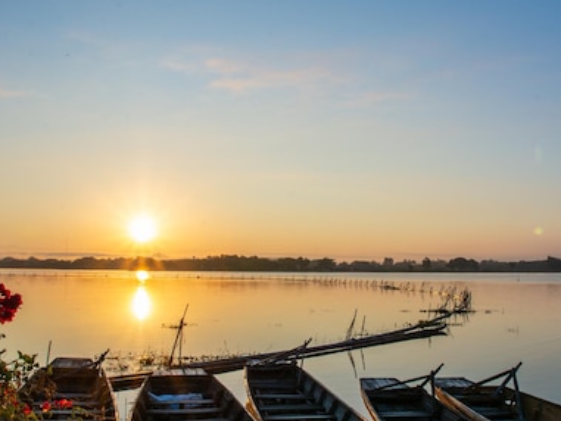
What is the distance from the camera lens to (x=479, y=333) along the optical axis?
132ft

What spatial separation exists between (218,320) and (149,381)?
32.3m

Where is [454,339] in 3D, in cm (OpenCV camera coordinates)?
(1098, 818, 3752)

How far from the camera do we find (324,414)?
13578mm

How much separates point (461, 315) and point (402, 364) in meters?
24.9

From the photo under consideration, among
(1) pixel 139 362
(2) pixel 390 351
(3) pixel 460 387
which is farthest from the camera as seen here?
(2) pixel 390 351

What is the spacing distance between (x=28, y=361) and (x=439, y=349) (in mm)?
29895

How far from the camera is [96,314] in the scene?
52665 millimetres

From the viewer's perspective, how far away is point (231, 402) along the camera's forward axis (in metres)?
13.1

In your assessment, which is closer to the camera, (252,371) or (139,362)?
(252,371)

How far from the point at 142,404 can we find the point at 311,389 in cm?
437

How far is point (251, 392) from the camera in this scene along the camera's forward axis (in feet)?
49.6

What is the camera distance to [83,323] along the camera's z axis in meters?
45.3

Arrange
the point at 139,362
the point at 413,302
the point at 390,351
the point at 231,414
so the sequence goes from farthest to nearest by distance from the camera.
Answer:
the point at 413,302 → the point at 390,351 → the point at 139,362 → the point at 231,414

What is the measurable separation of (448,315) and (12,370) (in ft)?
149

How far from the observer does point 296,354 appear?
25776 mm

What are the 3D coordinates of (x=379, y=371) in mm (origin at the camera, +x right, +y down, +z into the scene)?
(4379, 7184, 26603)

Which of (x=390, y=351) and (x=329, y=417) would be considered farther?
(x=390, y=351)

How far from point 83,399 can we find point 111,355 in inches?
567

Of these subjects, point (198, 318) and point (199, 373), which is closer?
point (199, 373)

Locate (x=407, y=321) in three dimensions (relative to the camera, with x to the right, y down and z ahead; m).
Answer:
(9.83, 8.67, 46.43)

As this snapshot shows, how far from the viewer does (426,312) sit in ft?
174

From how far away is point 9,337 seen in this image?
3758 cm
